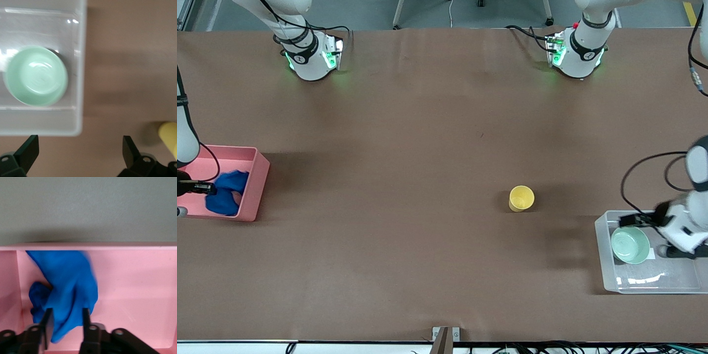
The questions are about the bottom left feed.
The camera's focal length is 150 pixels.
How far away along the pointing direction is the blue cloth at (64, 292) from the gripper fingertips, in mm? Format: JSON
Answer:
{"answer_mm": 55}
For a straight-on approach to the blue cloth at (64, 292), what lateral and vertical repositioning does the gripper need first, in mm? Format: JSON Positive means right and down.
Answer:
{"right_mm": -7, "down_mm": -9}
